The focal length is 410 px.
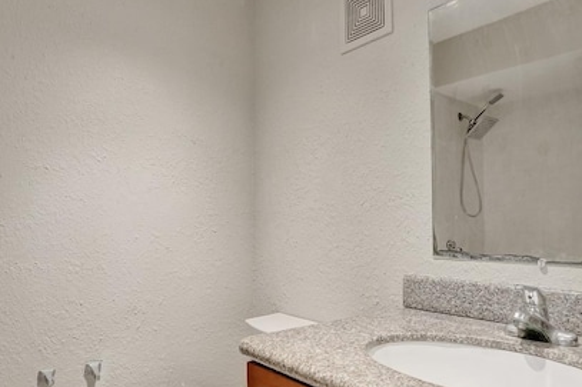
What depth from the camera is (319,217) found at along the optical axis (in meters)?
1.69

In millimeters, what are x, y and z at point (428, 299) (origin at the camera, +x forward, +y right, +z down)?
(1262, 416, 328)

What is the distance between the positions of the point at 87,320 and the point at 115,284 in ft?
0.55

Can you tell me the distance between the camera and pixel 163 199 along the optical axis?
1.75 metres

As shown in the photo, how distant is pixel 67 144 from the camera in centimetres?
152

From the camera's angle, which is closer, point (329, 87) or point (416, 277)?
point (416, 277)

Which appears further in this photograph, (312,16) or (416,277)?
(312,16)

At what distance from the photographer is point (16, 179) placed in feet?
4.59

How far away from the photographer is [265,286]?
194cm

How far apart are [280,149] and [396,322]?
3.34 ft

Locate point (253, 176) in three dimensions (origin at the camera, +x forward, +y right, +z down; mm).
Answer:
(2054, -193, -81)

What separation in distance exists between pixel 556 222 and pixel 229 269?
1.32 m

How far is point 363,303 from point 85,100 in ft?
4.33

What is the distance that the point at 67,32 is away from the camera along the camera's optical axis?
1.56 m

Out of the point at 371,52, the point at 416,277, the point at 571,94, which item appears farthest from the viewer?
the point at 371,52

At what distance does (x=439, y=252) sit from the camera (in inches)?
50.4

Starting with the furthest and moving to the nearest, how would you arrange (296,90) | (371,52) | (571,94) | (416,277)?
(296,90), (371,52), (416,277), (571,94)

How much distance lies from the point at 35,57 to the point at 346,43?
3.80 ft

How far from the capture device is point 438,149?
1315 millimetres

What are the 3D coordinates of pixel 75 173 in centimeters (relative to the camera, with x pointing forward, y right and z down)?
(152, -83, -7)

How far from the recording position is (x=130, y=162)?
1.67 m

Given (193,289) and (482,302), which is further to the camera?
(193,289)

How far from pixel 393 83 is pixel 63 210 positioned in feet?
4.23
